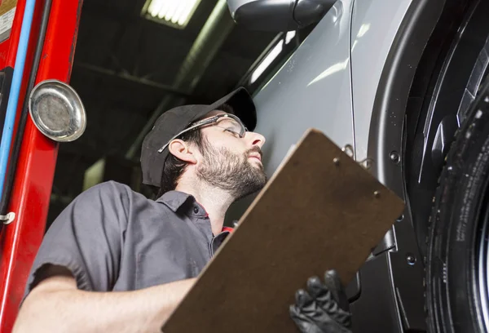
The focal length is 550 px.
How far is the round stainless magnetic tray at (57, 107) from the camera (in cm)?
153.7
